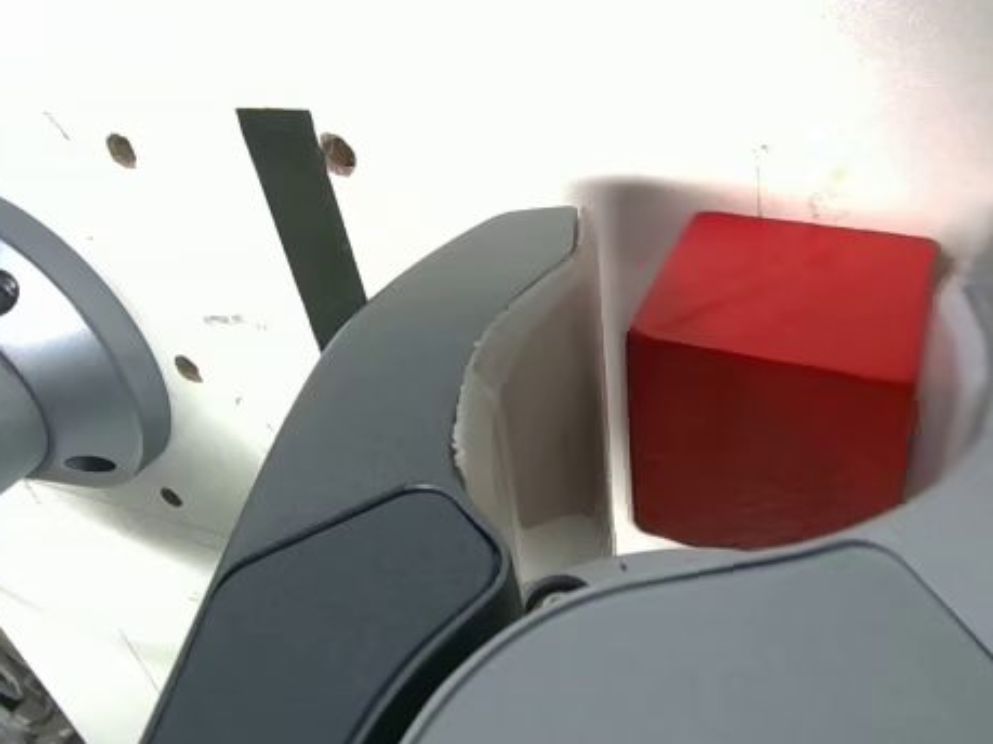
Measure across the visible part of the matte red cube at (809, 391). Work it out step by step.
Real span ≈ 3.8 cm
Edges: (628, 369), (914, 404)
Span in the image = √((914 - 628)² + (404 - 369)²) = 288 px
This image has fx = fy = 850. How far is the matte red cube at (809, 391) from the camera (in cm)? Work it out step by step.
Distance = focal length × real span / span in the image = 850 × 3.8 / 288 = 11.2 cm
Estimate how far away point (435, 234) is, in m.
0.178
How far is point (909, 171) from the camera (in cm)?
13.3
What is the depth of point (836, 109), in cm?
13.3
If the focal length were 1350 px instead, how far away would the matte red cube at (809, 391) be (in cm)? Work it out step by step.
Distance = focal length × real span / span in the image = 1350 × 3.8 / 288 = 17.8 cm
